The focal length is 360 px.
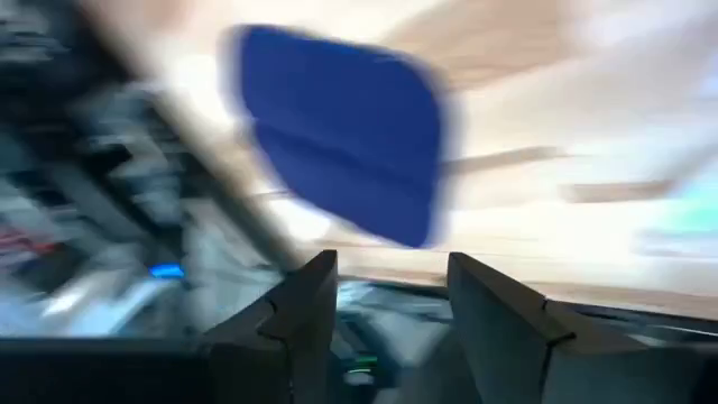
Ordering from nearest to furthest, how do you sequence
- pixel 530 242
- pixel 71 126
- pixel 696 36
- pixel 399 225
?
pixel 696 36, pixel 530 242, pixel 399 225, pixel 71 126

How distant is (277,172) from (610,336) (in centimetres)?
35.2

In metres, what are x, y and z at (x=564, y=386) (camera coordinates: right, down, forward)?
(0.032, 0.028, 0.055)

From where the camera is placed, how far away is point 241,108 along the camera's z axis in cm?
33.4

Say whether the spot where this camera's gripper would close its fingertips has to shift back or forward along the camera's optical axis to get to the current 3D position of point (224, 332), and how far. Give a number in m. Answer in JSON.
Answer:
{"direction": "back", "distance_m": 0.049}

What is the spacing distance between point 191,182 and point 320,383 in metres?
0.431

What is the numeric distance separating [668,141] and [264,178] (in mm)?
350

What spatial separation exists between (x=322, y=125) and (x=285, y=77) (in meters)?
0.044

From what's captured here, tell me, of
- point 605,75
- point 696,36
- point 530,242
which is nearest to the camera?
point 696,36

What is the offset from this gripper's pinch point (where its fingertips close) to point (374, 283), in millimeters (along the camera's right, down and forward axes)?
(7, 79, 332)

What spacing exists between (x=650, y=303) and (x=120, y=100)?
526 mm

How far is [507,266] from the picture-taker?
0.285 meters

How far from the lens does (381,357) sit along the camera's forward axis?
0.614 metres

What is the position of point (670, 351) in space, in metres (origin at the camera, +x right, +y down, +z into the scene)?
(0.034, 0.016, 0.039)

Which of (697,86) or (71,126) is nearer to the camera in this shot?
(697,86)

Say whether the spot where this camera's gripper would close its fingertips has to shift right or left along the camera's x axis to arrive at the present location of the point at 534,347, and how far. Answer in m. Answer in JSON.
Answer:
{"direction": "right", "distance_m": 0.020}

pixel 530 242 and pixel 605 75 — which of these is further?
pixel 530 242

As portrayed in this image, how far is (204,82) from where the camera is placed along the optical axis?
340mm

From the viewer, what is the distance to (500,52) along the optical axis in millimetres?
177

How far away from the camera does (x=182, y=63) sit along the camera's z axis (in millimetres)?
338

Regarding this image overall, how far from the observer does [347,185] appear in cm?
32.6

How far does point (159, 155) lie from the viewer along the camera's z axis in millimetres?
468

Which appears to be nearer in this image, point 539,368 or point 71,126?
point 539,368

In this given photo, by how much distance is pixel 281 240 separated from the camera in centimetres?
51.2

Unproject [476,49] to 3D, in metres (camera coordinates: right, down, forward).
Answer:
(0.059, -0.077, 0.183)

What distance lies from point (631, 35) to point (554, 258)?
0.153m

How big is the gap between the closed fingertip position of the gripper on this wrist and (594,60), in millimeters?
132
